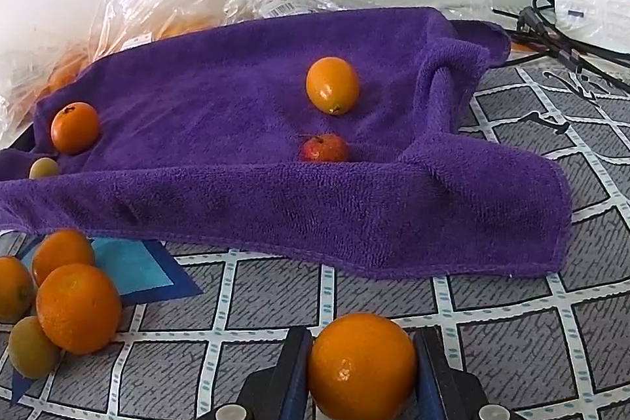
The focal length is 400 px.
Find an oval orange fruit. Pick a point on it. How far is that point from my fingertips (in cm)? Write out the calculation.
Where the fingertips would meet: at (366, 346), depth ≈ 12.9 cm
Oval orange fruit: at (363, 358), depth ≈ 9.9 cm
Ahead = object depth - fingertip depth = 9.9 - 12.9 = -3.0 cm
Right of the fingertips ≈ -0.1 cm
Down from the fingertips ≈ -0.5 cm
Distance = √(ahead² + right² + down²) = √((-3.0)² + (-0.1)² + (-0.5)²) = 3.0 cm
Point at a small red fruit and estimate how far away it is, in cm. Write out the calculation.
Pixel: (319, 149)
Edges: (301, 147), (347, 147)
Apparent size = 347 - 301 = 46 px
Physical size ≈ 2.1 cm
Distance from the camera = focal length × physical size / apparent size = 400 × 2.1 / 46 = 18.3 cm
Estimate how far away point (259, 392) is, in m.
0.085
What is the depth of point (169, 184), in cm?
15.5
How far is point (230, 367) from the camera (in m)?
0.132
